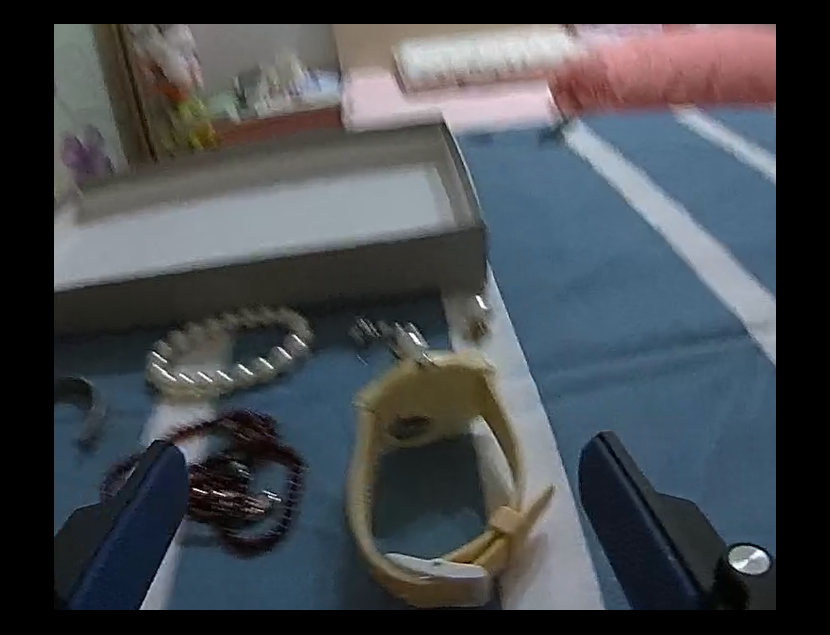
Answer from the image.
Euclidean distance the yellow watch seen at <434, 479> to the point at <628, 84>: 114.0 centimetres
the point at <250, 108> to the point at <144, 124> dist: 58.3 centimetres
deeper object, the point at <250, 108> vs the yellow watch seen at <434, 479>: the point at <250, 108>
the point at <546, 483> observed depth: 17.9 centimetres
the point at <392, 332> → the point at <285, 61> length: 212.0 centimetres
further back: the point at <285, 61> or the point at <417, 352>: the point at <285, 61>
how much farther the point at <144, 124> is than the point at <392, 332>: 191.5 centimetres
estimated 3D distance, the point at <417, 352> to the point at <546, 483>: 8.2 centimetres
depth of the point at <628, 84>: 109.2 centimetres
